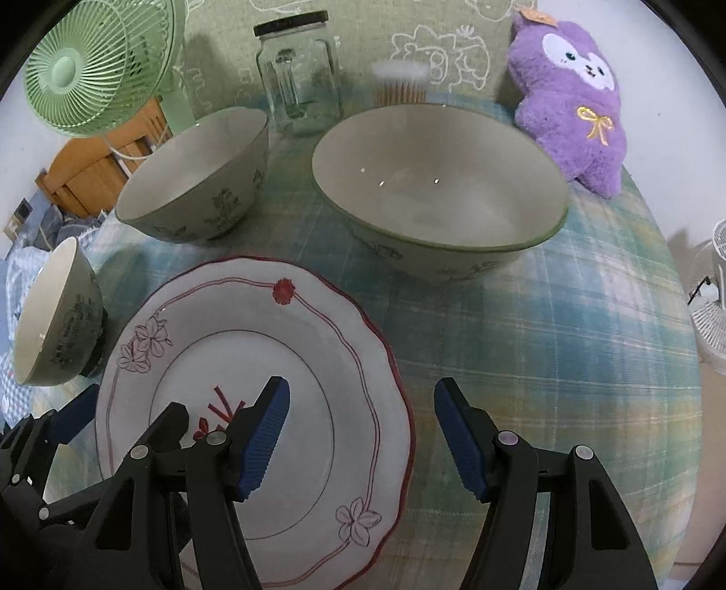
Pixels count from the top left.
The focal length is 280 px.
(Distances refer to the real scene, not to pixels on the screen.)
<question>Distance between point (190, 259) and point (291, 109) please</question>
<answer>17.3 cm</answer>
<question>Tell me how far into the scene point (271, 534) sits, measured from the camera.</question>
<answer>10.1 cm</answer>
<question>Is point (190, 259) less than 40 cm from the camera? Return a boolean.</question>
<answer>true</answer>
